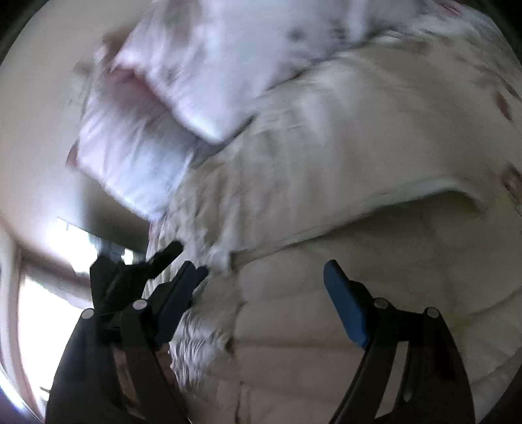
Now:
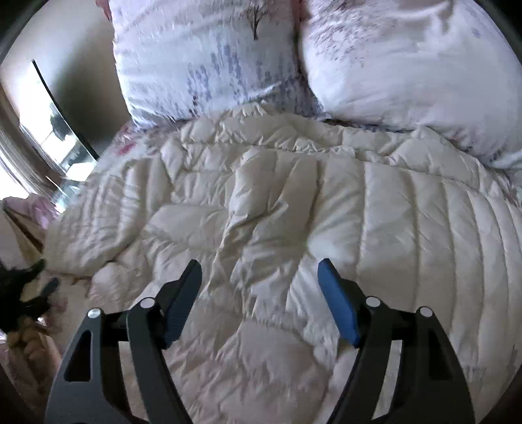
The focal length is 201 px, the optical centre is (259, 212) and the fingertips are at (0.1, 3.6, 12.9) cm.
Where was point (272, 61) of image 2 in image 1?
[178, 140]
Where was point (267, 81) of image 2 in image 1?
[185, 152]
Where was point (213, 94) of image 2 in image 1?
[172, 177]
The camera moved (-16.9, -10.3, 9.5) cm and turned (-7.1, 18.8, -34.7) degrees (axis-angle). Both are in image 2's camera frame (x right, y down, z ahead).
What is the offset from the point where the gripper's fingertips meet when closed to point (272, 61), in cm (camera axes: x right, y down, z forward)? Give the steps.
Same point in image 1: (178, 140)
Lens distortion: too large to triangulate
Estimated depth ≈ 21.2 cm
Right of the camera ≈ 1.8 cm
Down from the camera ≈ -20.3 cm
From the fingertips = (right, down, depth) − fingertips = (1.8, -20.3, 21.2) − (0.1, 3.6, 12.9) = (1.7, -23.9, 8.3) cm
Between the fingers? no
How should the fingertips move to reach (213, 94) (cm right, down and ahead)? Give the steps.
Same point in image 1: (172, 177)
Lens distortion: significant, but it mostly cancels in the depth
With the camera's turn undone = (172, 177) rotated by (7.1, -18.8, 34.7) degrees = (132, 64)
Disparity in x = 132 − 213 = -81 px
Pixels from centre = 132 − 259 = -127 px
Depth = (focal length × move right − pixels from centre × move ahead) / disparity = (201 × (-16.9) − (-127) × 9.5) / (-81) = (-3396.9 − (-1206.5)) / (-81) = -2190.4 / (-81) = 27.0 cm
Right of the camera ≈ -7.3 cm
Down from the camera ≈ -18.6 cm
From the fingertips = (right, down, depth) − fingertips = (-7.3, -18.6, 27.0) − (0.1, 3.6, 12.9) = (-7.4, -22.2, 14.1) cm
Between the fingers? no
